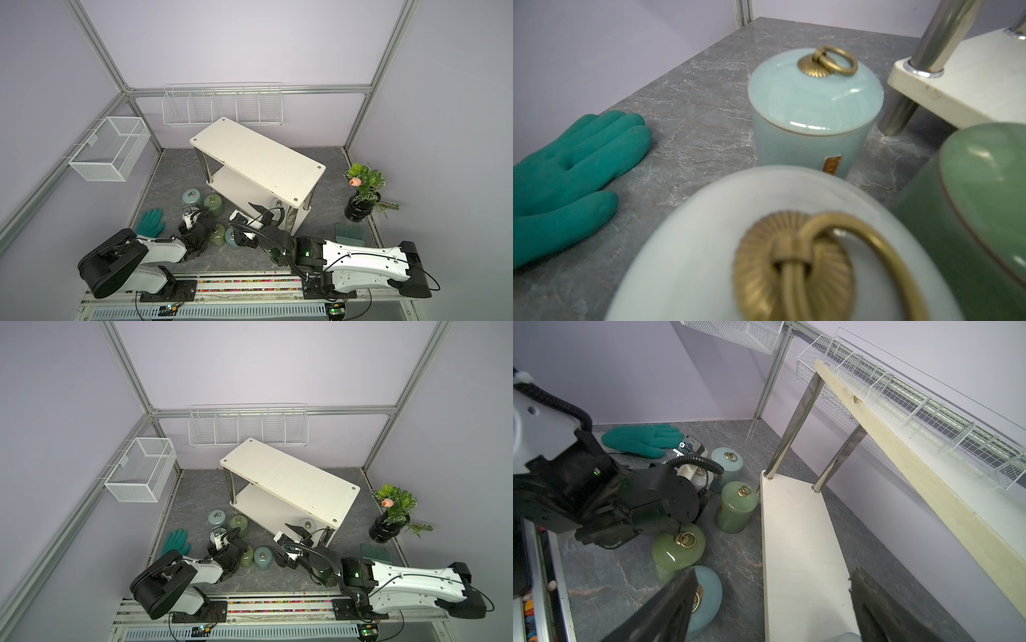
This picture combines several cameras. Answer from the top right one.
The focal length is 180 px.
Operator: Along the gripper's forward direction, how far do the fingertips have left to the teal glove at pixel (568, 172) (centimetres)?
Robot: 7 cm
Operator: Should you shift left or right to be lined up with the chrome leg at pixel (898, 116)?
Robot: right
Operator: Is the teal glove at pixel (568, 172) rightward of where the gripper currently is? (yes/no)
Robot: no
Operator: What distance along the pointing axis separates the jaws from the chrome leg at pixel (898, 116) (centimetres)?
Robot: 12 cm
